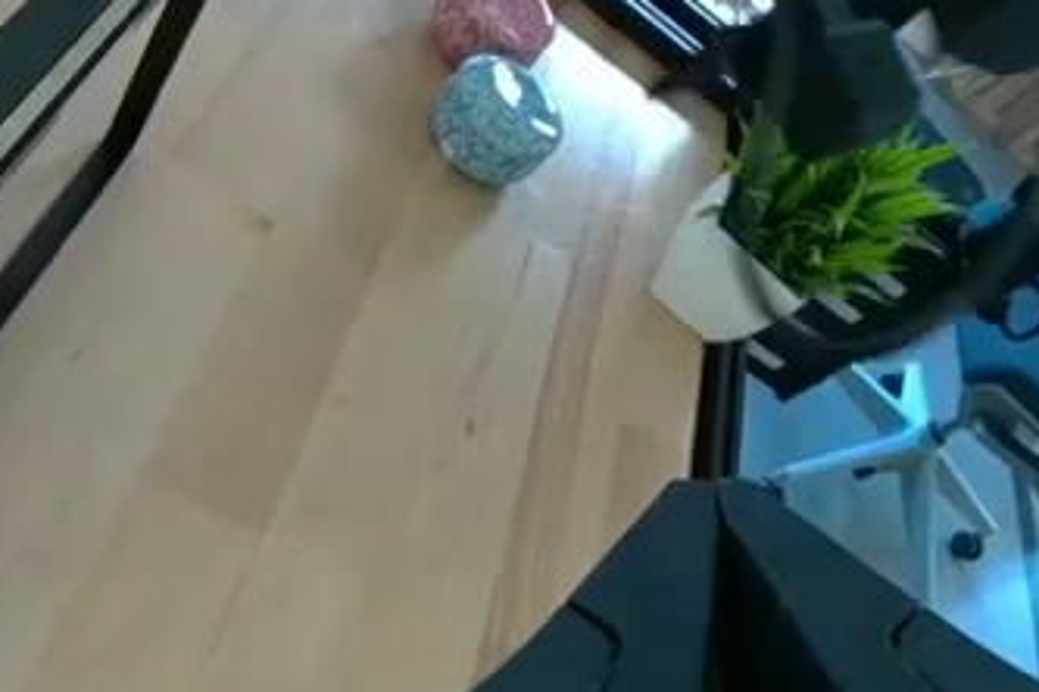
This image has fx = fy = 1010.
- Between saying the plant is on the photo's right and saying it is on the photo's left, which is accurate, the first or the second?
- The first
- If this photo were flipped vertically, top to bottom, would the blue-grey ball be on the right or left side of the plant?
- Left
